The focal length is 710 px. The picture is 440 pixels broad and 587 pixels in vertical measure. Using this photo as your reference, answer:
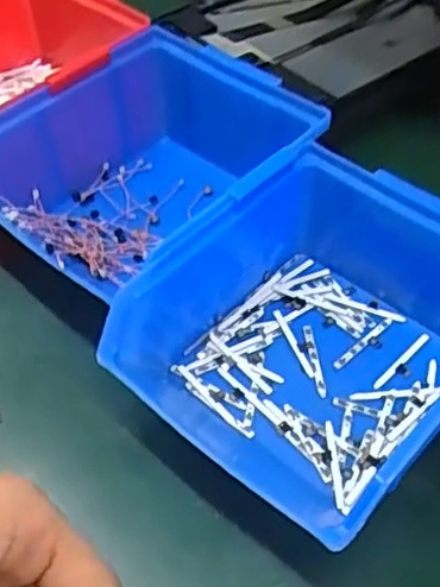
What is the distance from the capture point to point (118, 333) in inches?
10.93

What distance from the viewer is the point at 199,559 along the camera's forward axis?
0.263 meters

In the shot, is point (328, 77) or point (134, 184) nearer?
point (134, 184)

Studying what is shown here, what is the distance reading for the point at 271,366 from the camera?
31.7cm

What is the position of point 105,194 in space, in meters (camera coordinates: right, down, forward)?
(-0.063, -0.054, 0.390)

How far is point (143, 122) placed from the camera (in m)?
0.394

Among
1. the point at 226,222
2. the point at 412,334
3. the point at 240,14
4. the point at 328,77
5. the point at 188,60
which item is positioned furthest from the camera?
the point at 240,14

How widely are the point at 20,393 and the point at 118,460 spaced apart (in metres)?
0.056

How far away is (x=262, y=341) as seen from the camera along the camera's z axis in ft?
1.071

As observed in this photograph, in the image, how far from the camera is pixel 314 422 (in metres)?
0.297

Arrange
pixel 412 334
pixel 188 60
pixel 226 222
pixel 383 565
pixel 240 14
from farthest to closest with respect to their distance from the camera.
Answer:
1. pixel 240 14
2. pixel 188 60
3. pixel 412 334
4. pixel 226 222
5. pixel 383 565

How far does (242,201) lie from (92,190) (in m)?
0.127

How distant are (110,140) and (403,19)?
0.236m

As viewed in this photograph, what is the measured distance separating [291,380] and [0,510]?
0.147 meters

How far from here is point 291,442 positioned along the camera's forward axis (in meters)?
0.292

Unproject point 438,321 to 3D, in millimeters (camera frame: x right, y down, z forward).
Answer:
(100, 13, 326)

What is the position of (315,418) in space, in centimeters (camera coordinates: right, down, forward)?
(4.1, 5.3, 29.8)

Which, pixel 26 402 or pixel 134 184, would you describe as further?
pixel 134 184

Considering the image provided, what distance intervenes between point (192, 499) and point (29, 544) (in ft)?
0.273

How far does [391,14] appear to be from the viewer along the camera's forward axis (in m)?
0.498

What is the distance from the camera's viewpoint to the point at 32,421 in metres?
0.300

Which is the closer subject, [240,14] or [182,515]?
[182,515]

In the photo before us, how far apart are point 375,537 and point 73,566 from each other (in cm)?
11.7
